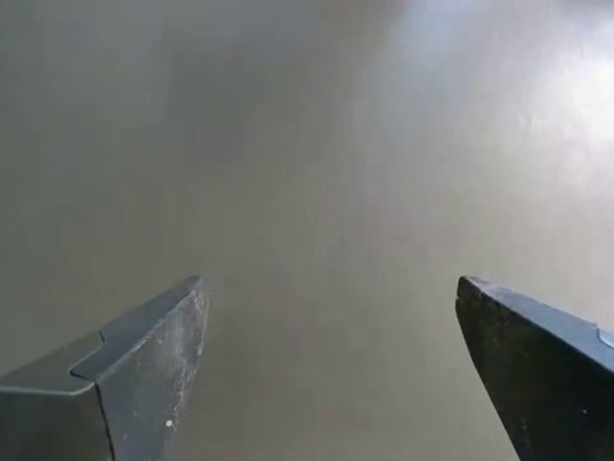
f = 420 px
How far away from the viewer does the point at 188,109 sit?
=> 18.2 cm
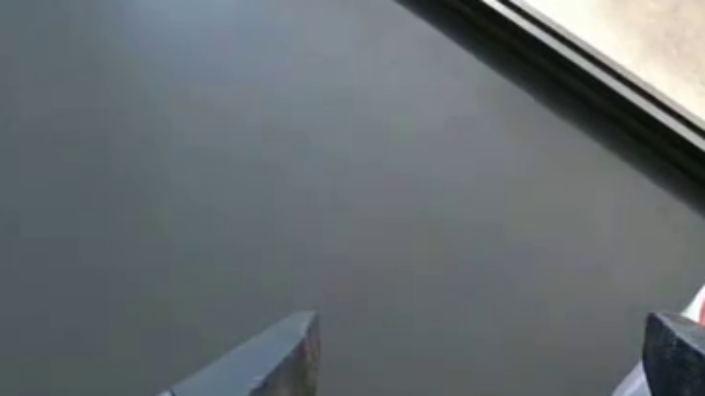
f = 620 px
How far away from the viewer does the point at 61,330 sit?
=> 21.7 cm
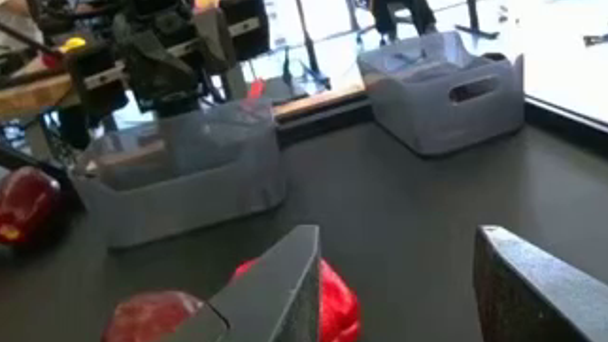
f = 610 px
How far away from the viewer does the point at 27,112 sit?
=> 190.4 cm
